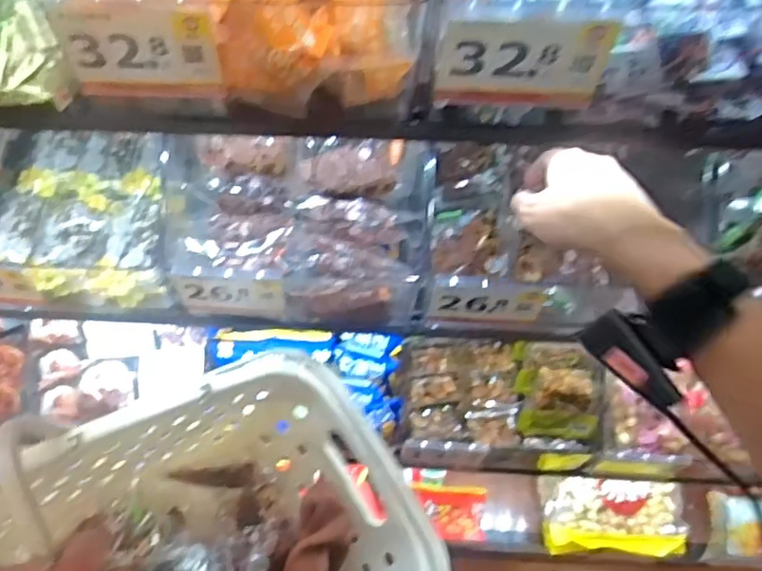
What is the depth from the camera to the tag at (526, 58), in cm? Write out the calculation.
Edges: (436, 60), (607, 66)
True size parallel to the image plane ≈ 9.6 cm
Size in pixels = √((607 - 436)² + (66 - 60)²) = 171 px
Focal length ≈ 630 px
Depth = focal length · true size / size in pixels = 630 · 9.6 / 171 = 35.4 cm
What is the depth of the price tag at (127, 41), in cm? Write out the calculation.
Edges: (61, 46), (216, 47)
True size parallel to the image plane ≈ 8.9 cm
Size in pixels = √((216 - 61)² + (47 - 46)²) = 155 px
Depth = focal length · true size / size in pixels = 630 · 8.9 / 155 = 36.2 cm
